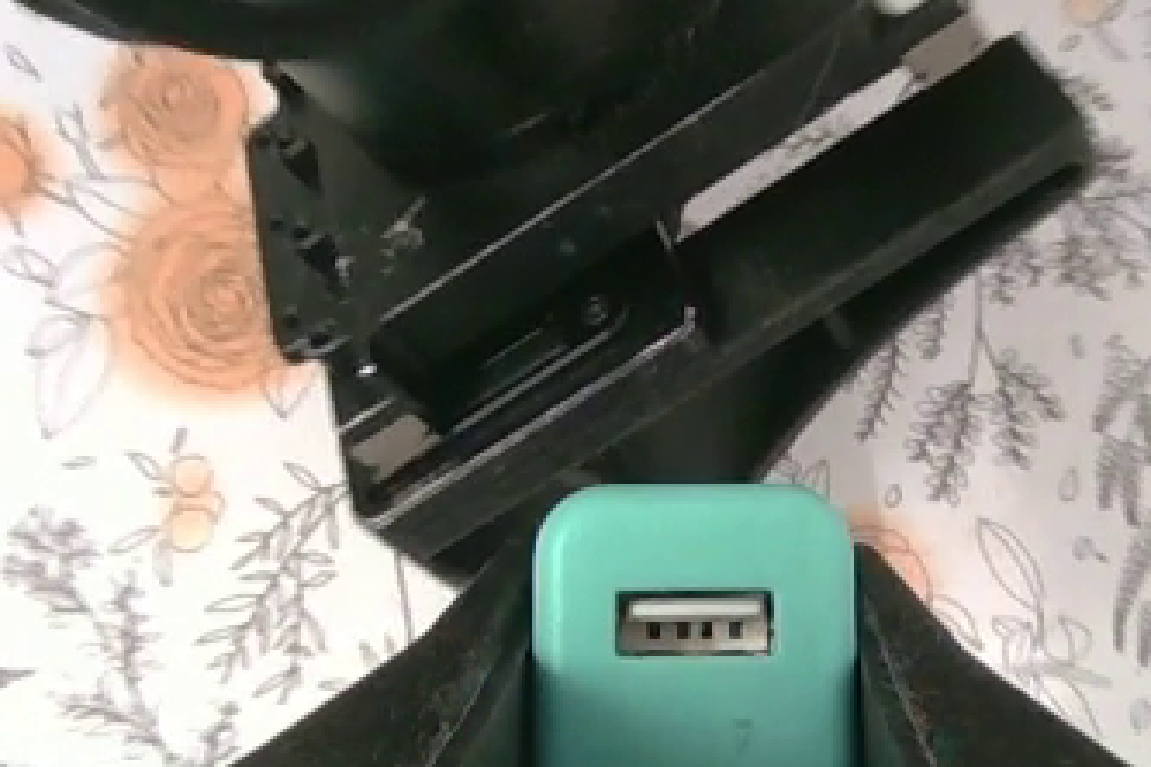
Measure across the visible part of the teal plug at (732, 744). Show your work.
Physical size ≈ 2.1 cm
Opposite edges: (537, 744), (855, 744)
Size in pixels = 855 − 537 = 318 px
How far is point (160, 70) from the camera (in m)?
0.286
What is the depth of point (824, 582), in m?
0.110
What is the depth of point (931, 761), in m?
0.087
